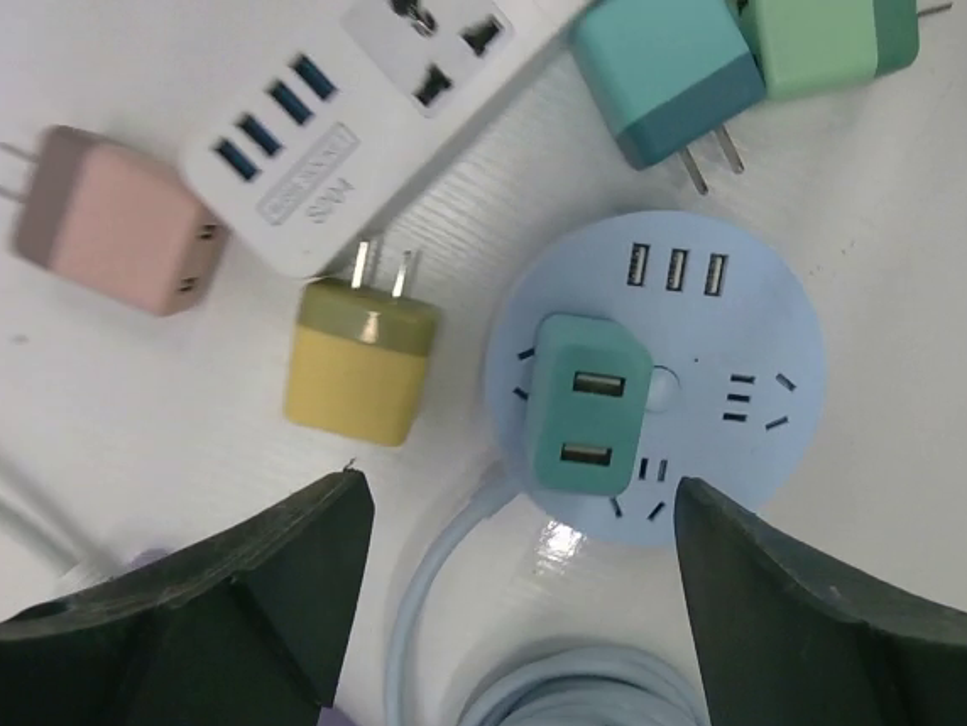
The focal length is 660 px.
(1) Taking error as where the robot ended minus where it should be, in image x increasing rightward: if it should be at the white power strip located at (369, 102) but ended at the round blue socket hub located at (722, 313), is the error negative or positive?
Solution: positive
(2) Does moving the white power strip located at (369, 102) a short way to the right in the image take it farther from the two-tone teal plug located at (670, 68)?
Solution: no
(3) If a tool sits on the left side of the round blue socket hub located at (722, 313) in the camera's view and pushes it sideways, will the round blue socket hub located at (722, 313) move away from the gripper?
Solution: yes
